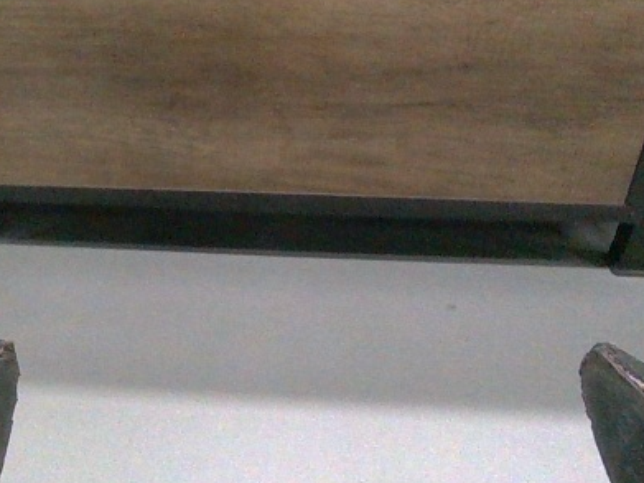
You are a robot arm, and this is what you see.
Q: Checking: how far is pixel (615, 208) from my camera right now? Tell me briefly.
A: I'd say 1.01 m.
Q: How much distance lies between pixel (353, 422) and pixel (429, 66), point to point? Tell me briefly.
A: Around 0.46 m.
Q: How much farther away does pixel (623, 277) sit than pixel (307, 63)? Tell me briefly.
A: It's 0.22 m deeper.
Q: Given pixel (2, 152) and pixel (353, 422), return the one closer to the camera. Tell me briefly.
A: Pixel (353, 422) is the nearer one.
